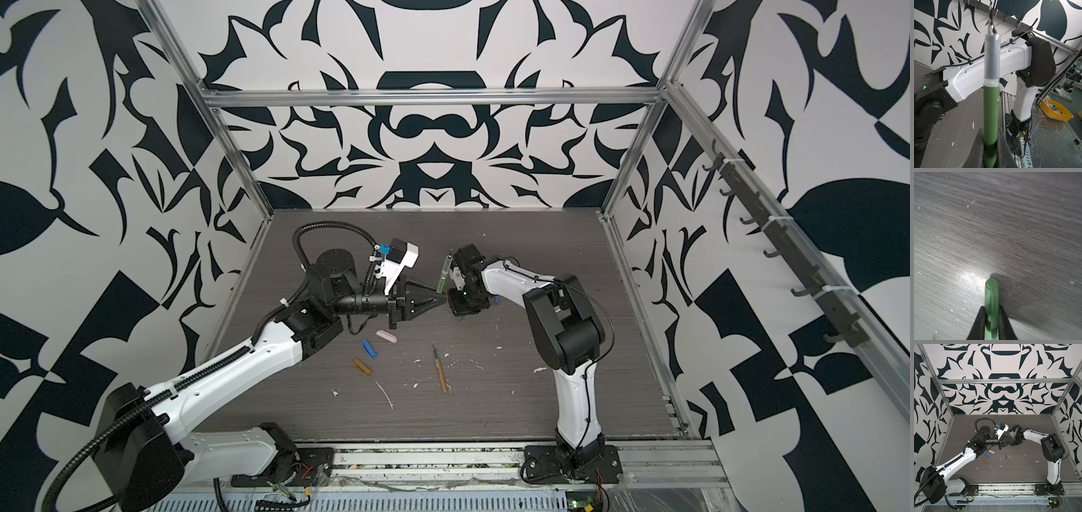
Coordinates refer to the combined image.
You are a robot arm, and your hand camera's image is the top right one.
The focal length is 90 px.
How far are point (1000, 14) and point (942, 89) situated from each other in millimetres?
503

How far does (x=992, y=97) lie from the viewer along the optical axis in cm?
6.2

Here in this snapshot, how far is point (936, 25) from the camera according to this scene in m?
0.539

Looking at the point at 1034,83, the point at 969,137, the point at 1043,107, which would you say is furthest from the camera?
the point at 1043,107

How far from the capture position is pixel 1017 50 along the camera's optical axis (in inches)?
7.52

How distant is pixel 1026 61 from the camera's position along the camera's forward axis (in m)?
0.215

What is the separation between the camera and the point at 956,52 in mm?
618

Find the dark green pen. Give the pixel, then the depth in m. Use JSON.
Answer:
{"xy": [991, 110], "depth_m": 0.064}

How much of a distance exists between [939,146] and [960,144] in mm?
73

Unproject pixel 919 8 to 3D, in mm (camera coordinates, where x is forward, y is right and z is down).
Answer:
(494, -464, -419)

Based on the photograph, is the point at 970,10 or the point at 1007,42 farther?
the point at 970,10

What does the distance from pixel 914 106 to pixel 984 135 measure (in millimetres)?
155

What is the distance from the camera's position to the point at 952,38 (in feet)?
1.885

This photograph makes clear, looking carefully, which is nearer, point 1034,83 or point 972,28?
point 1034,83

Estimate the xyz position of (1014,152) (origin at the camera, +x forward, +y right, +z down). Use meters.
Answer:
(0.425, 0.068, 0.277)

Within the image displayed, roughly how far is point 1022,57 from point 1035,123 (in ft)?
1.854

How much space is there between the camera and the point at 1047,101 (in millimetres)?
851

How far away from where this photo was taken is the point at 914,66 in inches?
21.92
